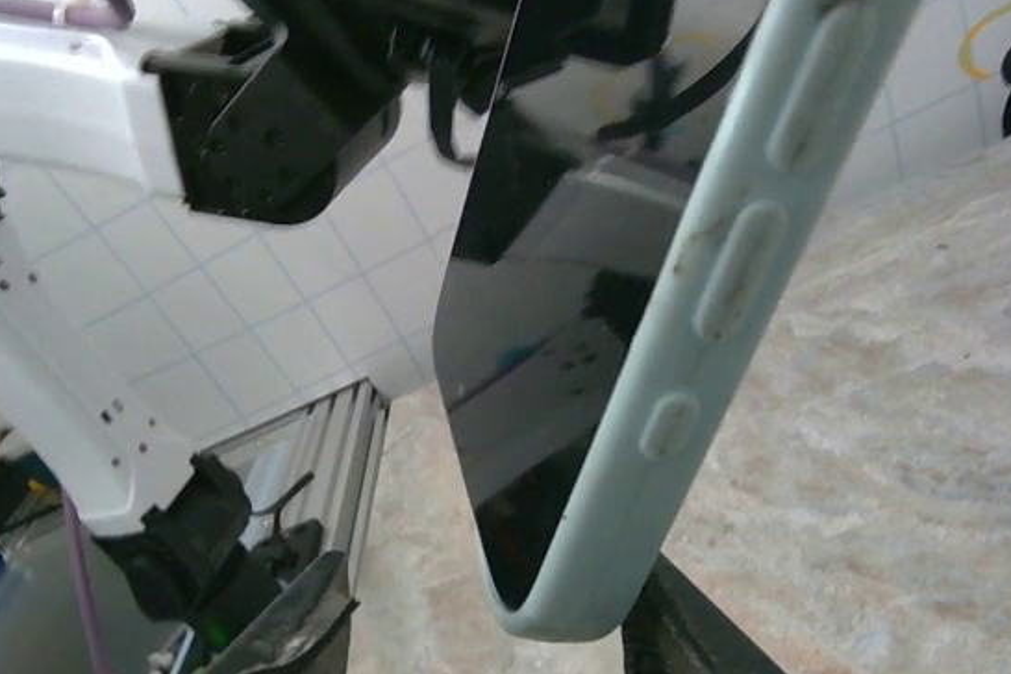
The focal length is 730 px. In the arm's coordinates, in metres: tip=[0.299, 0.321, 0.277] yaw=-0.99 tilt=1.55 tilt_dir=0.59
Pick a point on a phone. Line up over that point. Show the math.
Phone: at (560, 228)
Spot straight below the gripper: below the picture
Gap right in the picture ~ 0.027 m
Gap up in the picture ~ 0.010 m
Picture right, in the arm's axes = (cos(yaw), sin(yaw)) = (cos(-0.99), sin(-0.99)) = (0.549, -0.836)
Picture up, in the arm's axes = (-sin(yaw), cos(yaw)) = (0.836, 0.549)
Move = gap right * picture right + gap up * picture up = 0.027 * (0.549, -0.836) + 0.010 * (0.836, 0.549) = (0.023, -0.017) m
New position = tip + move = (0.299, 0.321) + (0.023, -0.017) = (0.322, 0.304) m
Length of the move = sqrt(0.023**2 + (-0.017)**2) = 0.029 m
Lined up to begin with (within 0.02 m)? 0.029 >= 0.02, so no
